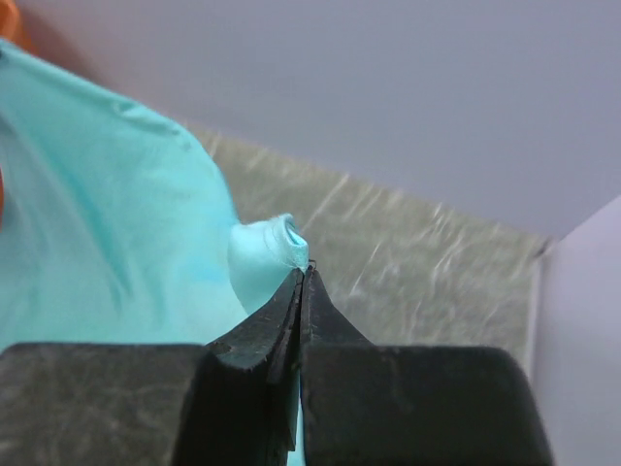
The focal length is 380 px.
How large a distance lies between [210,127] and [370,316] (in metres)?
0.434

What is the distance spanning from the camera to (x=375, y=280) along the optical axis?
571 millimetres

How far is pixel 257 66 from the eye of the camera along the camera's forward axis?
53.1cm

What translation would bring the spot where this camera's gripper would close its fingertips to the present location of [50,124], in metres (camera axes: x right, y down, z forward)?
(-0.250, -0.120, 0.212)

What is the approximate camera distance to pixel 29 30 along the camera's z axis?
2.036ft

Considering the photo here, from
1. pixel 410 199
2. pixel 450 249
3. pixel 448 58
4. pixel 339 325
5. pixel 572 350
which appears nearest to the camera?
pixel 339 325

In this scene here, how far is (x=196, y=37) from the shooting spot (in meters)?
0.526

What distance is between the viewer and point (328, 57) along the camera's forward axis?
47.7 centimetres

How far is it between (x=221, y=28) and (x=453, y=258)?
1.535 ft

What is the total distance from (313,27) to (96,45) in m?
0.397

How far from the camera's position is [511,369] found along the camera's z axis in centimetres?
3.3

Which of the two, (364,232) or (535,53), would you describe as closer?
(535,53)

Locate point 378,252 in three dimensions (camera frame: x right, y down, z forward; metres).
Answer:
(0.094, 0.034, 0.592)

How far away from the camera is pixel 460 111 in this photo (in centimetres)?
47.5

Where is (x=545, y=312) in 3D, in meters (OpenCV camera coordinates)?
(0.339, 0.121, 0.562)

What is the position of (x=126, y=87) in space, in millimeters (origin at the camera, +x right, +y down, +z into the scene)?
(-345, -258, 681)

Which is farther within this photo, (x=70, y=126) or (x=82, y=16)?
(x=82, y=16)

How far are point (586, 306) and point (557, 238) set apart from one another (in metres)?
0.155

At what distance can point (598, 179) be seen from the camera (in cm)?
48.7

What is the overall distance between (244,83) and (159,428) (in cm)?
59.4

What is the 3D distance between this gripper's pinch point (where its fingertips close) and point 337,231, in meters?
0.459

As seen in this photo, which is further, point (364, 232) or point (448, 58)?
point (364, 232)

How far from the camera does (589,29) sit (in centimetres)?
35.0

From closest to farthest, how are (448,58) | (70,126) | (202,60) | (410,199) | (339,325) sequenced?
(339,325)
(70,126)
(448,58)
(202,60)
(410,199)

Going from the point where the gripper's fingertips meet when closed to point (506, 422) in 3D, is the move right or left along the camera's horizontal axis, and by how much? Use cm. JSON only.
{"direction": "right", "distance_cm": 2.0}

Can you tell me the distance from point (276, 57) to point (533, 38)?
30.3 centimetres

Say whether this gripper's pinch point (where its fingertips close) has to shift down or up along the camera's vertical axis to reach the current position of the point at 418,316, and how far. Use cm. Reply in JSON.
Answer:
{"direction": "down", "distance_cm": 10.4}
